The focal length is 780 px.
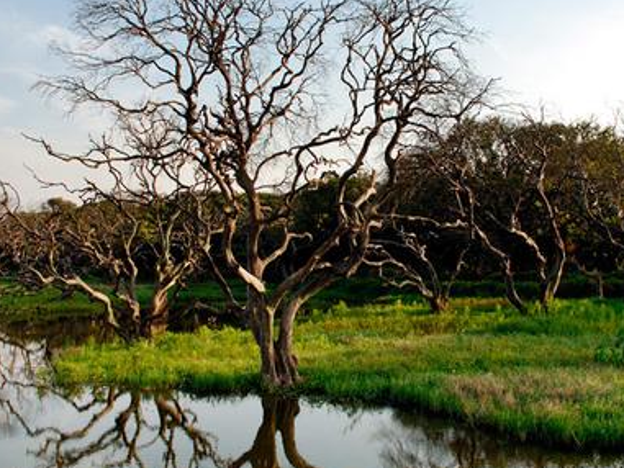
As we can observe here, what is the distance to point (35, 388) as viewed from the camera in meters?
21.7

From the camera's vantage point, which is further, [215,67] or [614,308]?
[614,308]

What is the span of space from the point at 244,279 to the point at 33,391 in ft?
26.6

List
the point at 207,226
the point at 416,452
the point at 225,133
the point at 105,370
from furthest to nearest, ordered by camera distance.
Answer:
the point at 207,226
the point at 105,370
the point at 225,133
the point at 416,452

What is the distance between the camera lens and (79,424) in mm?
16907

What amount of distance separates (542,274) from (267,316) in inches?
698

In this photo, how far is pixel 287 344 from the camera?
18.0 metres

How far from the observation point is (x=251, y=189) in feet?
56.0

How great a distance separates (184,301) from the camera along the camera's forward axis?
146ft

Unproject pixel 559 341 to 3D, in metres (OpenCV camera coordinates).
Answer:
(7.17, 3.11, 22.26)

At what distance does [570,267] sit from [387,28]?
30640 millimetres

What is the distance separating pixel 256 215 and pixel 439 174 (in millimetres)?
13814

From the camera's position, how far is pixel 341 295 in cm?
4453

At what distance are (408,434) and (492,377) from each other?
10.8 feet

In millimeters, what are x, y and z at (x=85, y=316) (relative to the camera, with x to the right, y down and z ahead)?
(-11699, 4288, 41041)

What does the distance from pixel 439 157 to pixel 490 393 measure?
1682 centimetres

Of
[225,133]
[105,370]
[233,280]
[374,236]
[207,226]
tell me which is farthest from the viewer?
[233,280]

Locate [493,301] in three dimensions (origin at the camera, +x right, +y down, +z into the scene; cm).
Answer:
(779, 291, 3299)

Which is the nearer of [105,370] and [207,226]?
[105,370]

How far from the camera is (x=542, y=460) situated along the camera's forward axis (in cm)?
1227

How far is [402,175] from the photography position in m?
31.7

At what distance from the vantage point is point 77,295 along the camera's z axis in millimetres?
52302
